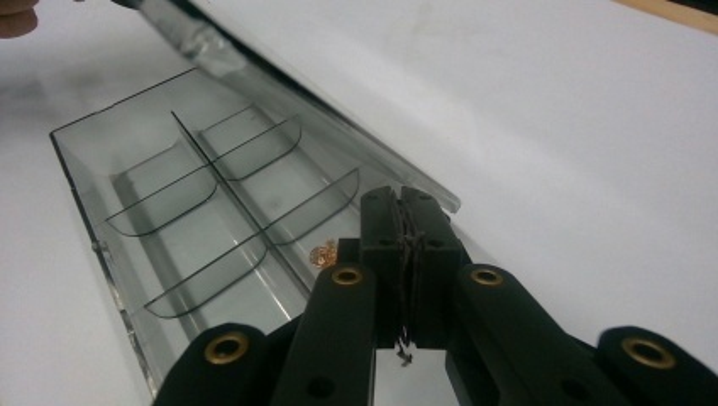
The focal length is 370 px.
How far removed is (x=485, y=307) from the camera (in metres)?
0.065

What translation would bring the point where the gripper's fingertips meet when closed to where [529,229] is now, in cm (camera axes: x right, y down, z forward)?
(8.3, 0.8, 8.4)

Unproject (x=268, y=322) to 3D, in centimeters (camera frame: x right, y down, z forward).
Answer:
(-4.3, 5.7, 17.4)

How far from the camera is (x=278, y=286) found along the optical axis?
184 millimetres

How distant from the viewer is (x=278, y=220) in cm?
20.8

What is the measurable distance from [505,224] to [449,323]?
0.137 m

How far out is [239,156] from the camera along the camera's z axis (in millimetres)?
239

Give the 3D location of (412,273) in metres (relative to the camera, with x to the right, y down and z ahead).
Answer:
(0.012, 0.016, 0.082)

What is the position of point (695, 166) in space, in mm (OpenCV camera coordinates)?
(198, -21, 215)

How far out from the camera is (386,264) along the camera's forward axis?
8.0 centimetres

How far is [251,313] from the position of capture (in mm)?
177

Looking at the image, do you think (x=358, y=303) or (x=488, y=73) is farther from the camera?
(x=488, y=73)

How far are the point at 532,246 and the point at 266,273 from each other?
13.8 centimetres

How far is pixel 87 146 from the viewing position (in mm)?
216

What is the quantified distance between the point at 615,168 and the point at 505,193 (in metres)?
0.070

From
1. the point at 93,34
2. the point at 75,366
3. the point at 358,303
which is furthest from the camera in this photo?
the point at 93,34

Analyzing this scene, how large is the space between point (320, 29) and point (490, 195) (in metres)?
0.221

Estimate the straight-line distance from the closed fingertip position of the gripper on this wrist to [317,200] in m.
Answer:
0.107

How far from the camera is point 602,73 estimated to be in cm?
27.0

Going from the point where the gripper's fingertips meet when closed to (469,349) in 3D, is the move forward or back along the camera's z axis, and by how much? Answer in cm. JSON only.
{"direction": "back", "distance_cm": 4.4}

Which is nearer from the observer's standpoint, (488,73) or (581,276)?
(581,276)

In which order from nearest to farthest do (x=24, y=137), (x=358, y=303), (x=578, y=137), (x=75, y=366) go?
1. (x=358, y=303)
2. (x=75, y=366)
3. (x=578, y=137)
4. (x=24, y=137)

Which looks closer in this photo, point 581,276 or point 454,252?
point 454,252

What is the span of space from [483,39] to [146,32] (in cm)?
30.8

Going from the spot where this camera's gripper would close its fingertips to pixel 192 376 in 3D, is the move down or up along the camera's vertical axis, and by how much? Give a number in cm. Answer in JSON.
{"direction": "down", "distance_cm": 1.8}

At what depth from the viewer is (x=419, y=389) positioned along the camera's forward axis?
15.5 centimetres

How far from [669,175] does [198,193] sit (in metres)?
0.277
